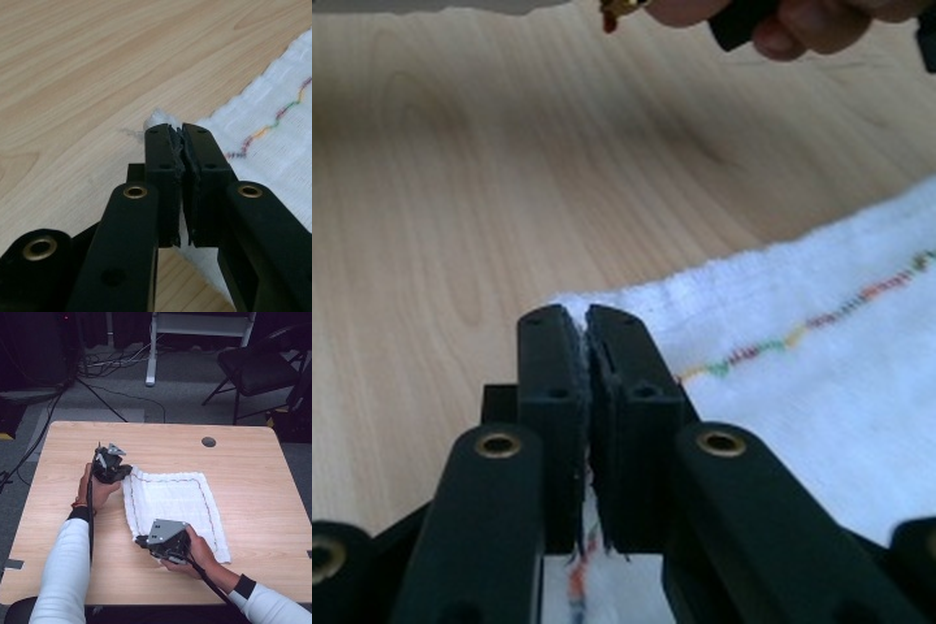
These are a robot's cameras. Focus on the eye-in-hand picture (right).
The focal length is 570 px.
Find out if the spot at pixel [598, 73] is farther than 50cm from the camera No.
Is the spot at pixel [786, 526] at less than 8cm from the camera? Yes.
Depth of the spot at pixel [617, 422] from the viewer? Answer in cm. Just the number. 7.8
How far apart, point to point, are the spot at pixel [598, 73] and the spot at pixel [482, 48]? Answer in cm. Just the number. 5.4
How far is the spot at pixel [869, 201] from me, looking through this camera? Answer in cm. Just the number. 26.3
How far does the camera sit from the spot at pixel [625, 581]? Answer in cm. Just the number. 12.7
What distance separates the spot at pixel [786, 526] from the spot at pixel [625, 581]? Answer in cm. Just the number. 8.0
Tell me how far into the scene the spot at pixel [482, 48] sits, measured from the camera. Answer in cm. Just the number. 24.6
